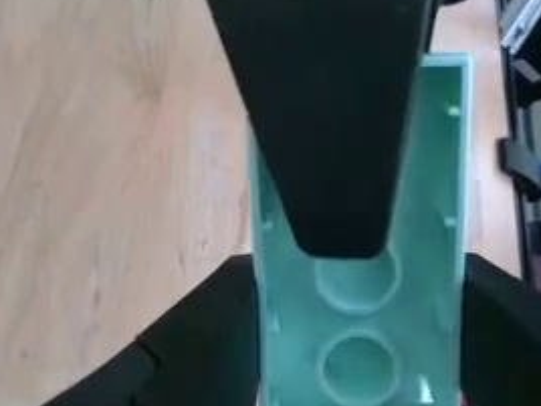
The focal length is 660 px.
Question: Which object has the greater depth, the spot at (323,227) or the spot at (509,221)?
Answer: spot at (509,221)

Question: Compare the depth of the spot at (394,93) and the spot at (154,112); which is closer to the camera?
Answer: spot at (394,93)

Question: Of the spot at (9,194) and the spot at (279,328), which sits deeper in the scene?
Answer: spot at (9,194)

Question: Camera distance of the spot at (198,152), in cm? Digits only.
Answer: 26.0

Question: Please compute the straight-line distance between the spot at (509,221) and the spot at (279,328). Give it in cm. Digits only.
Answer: 36.0

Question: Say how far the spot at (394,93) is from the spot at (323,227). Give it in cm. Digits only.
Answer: 2.0

